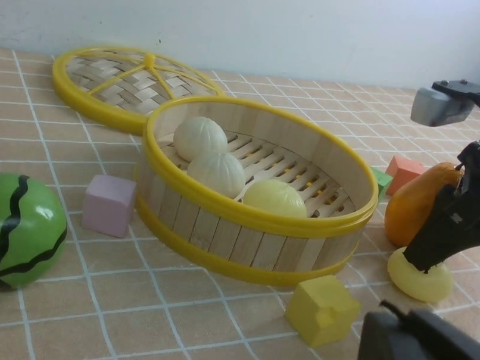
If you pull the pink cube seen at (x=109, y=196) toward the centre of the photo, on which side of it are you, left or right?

right

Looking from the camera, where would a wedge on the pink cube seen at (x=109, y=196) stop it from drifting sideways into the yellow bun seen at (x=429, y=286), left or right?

right

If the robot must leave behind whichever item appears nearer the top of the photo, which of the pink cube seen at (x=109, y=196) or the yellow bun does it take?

the yellow bun

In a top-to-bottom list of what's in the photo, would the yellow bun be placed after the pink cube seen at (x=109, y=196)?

yes

